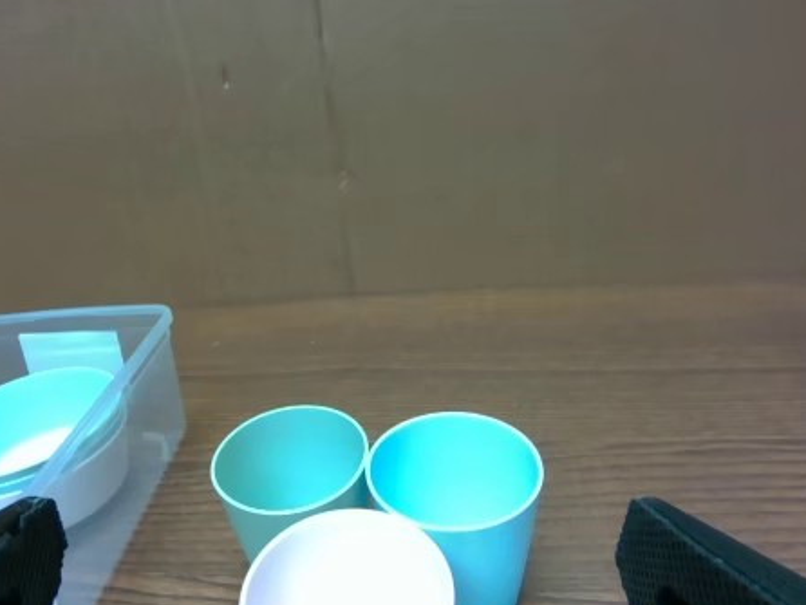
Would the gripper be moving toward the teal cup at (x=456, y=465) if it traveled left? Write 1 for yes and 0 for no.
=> 0
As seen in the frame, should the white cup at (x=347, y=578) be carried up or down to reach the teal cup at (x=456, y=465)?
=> Up.
